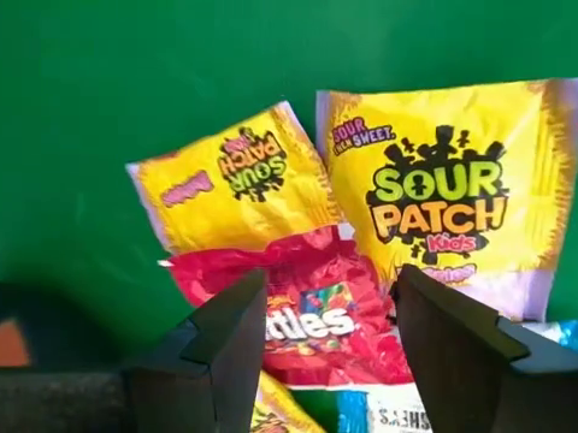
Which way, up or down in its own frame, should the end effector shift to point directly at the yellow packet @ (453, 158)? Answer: In the gripper frame, pointing straight at the yellow packet @ (453, 158) requires the gripper to move up.
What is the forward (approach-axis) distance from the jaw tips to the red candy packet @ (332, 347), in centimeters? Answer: The red candy packet @ (332, 347) is 1.9 cm ahead.
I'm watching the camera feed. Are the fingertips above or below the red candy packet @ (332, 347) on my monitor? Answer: The fingertips appear above the red candy packet @ (332, 347) in the image.
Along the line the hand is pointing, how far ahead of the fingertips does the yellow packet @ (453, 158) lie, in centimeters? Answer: The yellow packet @ (453, 158) is 1.4 cm ahead.
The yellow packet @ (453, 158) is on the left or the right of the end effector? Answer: For the yellow packet @ (453, 158), it's right.
